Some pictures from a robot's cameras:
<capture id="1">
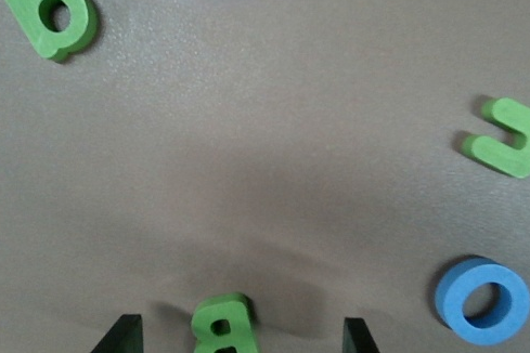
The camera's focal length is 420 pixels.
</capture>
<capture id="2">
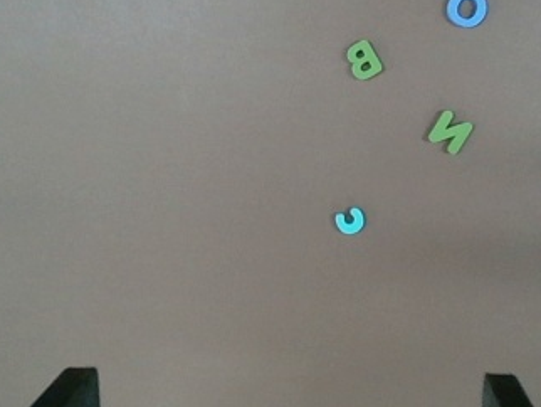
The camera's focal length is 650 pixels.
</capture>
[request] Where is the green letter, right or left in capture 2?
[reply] Right
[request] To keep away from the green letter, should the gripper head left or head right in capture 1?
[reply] Right
